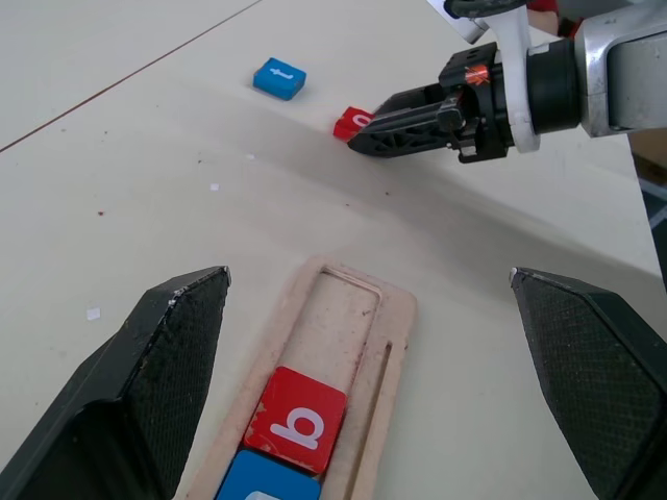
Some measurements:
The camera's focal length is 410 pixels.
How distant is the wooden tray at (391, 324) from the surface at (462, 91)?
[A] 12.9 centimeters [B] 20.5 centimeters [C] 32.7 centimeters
A
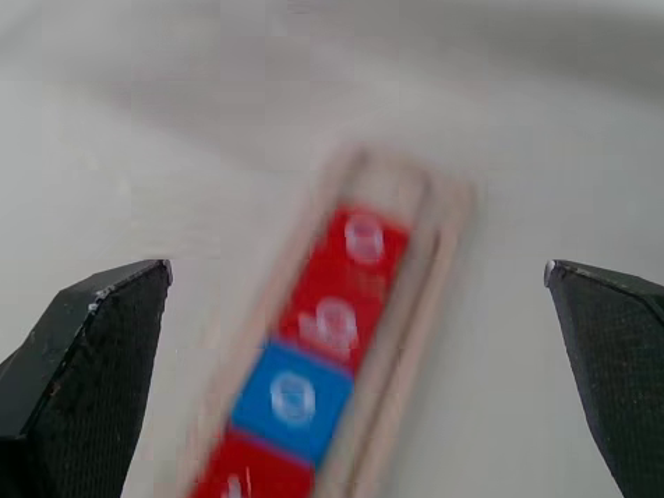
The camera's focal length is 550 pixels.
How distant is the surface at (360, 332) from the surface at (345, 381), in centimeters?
1.9 centimeters
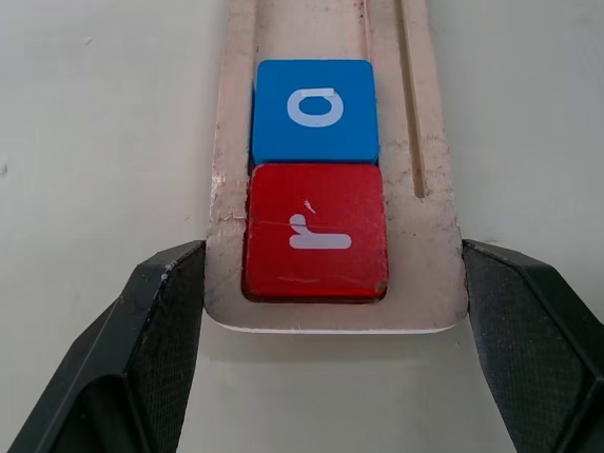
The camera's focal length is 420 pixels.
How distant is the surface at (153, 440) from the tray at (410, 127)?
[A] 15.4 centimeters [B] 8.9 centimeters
B
